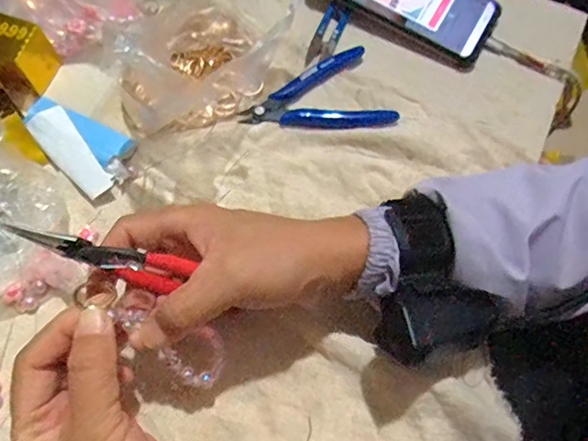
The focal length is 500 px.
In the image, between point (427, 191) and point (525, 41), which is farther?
point (525, 41)

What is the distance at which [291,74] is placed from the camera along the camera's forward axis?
0.413 m

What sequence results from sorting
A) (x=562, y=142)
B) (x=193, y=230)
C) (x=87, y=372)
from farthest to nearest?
(x=562, y=142), (x=193, y=230), (x=87, y=372)

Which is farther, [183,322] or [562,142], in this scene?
[562,142]

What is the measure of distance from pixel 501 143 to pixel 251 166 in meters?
0.198

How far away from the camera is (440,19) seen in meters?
0.427

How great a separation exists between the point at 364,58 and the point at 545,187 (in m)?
0.192

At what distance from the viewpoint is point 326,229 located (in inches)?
11.15

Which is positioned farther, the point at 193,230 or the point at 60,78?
the point at 60,78

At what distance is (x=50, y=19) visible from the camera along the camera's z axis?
0.424 metres

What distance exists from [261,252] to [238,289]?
0.075 feet

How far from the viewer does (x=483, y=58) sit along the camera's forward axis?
1.405ft

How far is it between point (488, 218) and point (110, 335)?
0.218 metres

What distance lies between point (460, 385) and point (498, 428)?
31 mm

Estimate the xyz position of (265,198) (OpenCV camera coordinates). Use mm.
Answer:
(-22, -17, 371)

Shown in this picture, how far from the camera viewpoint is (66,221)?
14.02 inches

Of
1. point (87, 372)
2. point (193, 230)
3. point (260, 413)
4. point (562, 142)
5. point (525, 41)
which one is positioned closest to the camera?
point (87, 372)

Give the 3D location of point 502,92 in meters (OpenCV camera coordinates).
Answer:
(0.174, -0.107, 0.419)

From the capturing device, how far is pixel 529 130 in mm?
406

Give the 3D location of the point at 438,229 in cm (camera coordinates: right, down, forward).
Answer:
(8.3, 0.5, 28.9)

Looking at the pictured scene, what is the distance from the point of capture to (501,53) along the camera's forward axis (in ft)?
1.414

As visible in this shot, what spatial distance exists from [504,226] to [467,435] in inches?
5.24

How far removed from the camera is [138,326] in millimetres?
270
